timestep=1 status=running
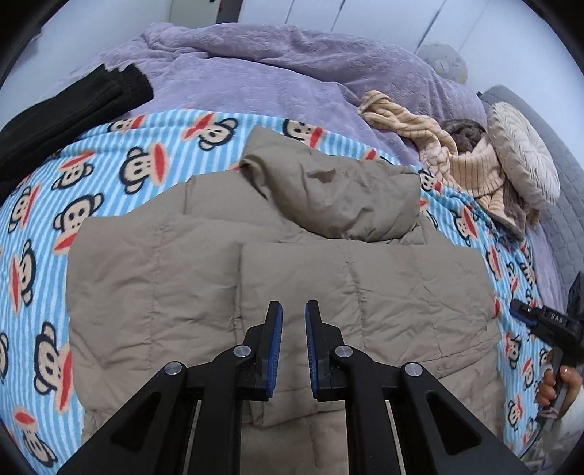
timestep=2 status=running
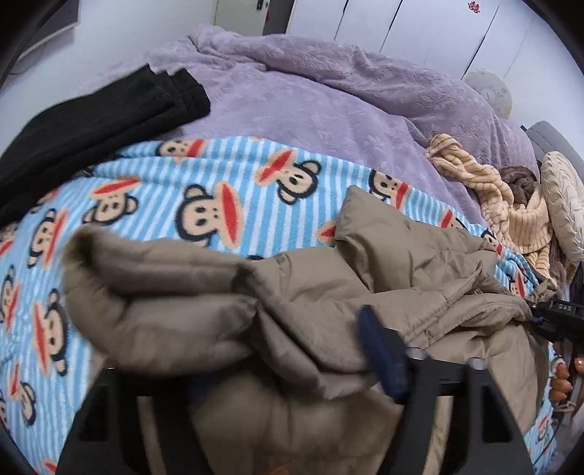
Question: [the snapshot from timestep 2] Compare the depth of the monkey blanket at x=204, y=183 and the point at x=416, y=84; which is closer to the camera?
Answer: the monkey blanket at x=204, y=183

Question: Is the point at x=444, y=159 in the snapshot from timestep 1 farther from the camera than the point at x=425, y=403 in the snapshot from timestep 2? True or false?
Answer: true

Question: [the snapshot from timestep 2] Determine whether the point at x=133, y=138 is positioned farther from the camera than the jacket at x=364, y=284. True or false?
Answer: true

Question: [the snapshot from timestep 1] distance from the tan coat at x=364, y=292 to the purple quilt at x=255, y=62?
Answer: 739 millimetres

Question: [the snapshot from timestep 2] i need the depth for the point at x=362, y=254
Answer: 185 millimetres

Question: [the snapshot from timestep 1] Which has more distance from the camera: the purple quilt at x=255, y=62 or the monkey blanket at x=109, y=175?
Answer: the purple quilt

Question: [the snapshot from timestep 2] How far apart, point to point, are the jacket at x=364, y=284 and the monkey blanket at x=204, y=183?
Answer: 195 millimetres

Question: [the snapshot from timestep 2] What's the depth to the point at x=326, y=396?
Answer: 86 millimetres

